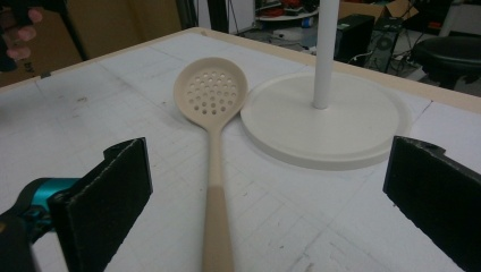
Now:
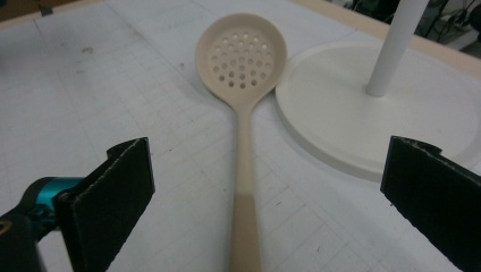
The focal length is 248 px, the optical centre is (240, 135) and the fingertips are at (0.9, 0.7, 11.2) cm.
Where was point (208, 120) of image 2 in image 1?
[186, 141]
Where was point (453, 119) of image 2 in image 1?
[380, 119]
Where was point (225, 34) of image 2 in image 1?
[197, 74]
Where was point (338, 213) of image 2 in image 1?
[295, 196]
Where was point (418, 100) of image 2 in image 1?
[354, 108]
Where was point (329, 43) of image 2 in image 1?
[283, 75]
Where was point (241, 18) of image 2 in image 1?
[209, 61]
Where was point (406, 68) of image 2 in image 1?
[344, 88]
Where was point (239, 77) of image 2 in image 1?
[211, 106]
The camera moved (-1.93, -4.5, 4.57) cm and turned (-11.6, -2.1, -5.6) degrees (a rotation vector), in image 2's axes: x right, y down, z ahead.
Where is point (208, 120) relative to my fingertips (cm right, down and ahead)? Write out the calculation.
Same point in image 1: (186, 141)
Lens distortion: small
Corrected for the turn = (186, 141) rotated by (11.6, 2.1, 5.6) degrees = (197, 86)
Parallax in y = 86 - 120 = -34 px
Pixels from centre = 86 - 135 = -49 px
Depth = (focal length * move down - pixels from centre * move ahead) / parallax = (248 * (-4.5) - (-49) * 4.57) / (-34) = (-1116 - (-223.93)) / (-34) = -892.07 / (-34) = 26.2 cm
Right of the camera = (x - centre x) * depth / focal length = (208 - 240) * 26.2 / 248 = -3.4 cm
Down from the camera = (y - centre y) * depth / focal length = (120 - 135) * 26.2 / 248 = -1.6 cm
Offset = (right, down, depth) - fingertips = (-3.4, -1.6, 26.2) - (0.9, 0.7, 11.2) = (-4.3, -2.3, 15.0) cm
Would closing now pinch that exact spot? no
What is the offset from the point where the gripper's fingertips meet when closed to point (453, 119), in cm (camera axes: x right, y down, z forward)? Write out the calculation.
Same point in image 1: (380, 119)
Lens distortion: small
Corrected for the turn = (380, 119) rotated by (11.6, 2.1, 5.6) degrees = (400, 82)
Parallax in x = 400 - 453 = -53 px
Pixels from centre = 400 - 240 = 160 px
Depth = (focal length * move right - pixels from centre * move ahead) / parallax = (248 * (-1.93) - 160 * 4.57) / (-53) = (-478.64 - 731.2) / (-53) = -1209.84 / (-53) = 22.8 cm
Right of the camera: about 19.8 cm
Down from the camera: about -1.5 cm
Offset = (right, down, depth) - fingertips = (19.8, -1.5, 22.8) - (0.9, 0.7, 11.2) = (18.9, -2.2, 11.6) cm
Would closing now pinch that exact spot? no
